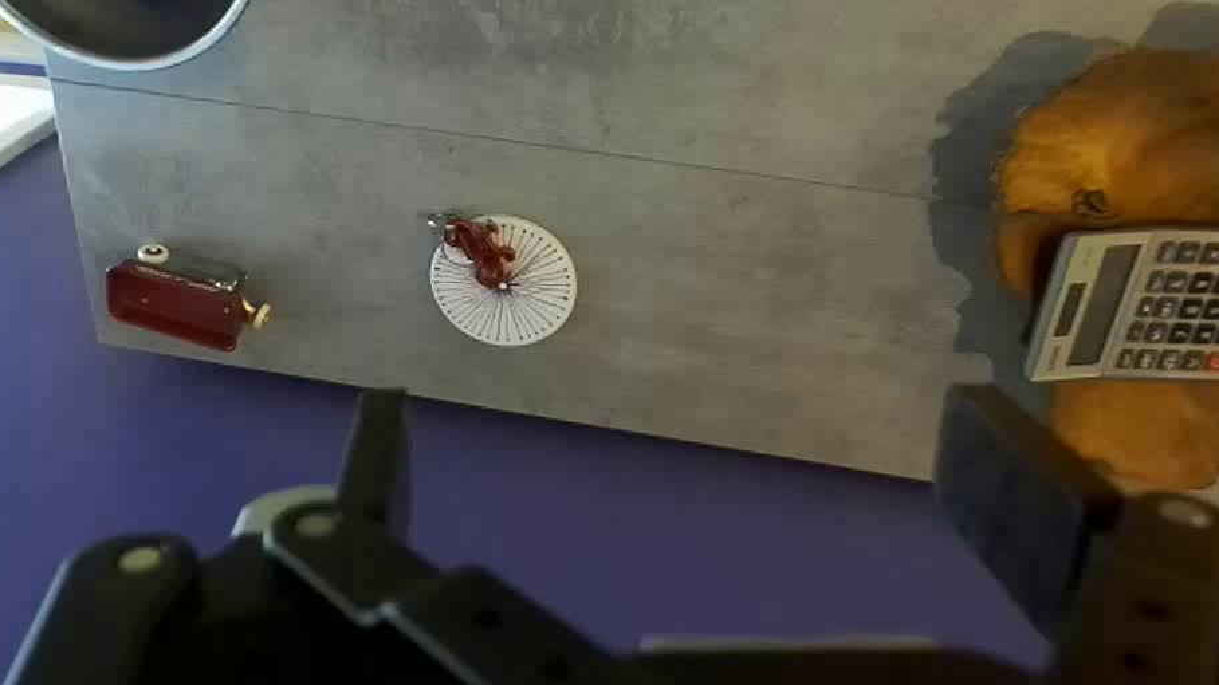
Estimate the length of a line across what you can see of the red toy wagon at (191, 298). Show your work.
True size ≈ 10.9 cm
Edges: (105, 273), (263, 320)
Size in pixels = √((263 − 105)² + (320 − 273)²) = 165 px
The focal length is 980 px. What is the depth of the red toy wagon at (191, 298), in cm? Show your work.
Distance = focal length × true size / size in pixels = 980 × 10.9 / 165 = 64.7 cm
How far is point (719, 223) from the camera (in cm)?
64.5
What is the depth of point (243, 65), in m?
0.640
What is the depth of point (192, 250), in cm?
72.1
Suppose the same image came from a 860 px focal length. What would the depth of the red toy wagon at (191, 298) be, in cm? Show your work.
Distance = focal length × true size / size in pixels = 860 × 10.9 / 165 = 56.8 cm
